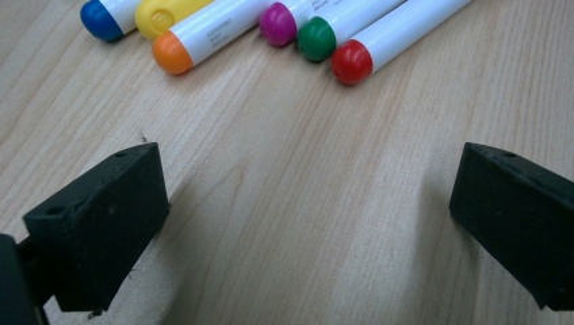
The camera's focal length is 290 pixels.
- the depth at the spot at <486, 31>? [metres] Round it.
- 0.13 metres.
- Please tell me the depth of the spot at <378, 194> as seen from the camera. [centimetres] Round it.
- 10 centimetres.
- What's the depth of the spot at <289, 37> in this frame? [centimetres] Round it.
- 11 centimetres.
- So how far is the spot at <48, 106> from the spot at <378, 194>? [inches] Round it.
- 5 inches.
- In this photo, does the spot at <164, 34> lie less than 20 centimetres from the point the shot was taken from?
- Yep.
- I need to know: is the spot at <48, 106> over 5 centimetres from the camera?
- Yep.
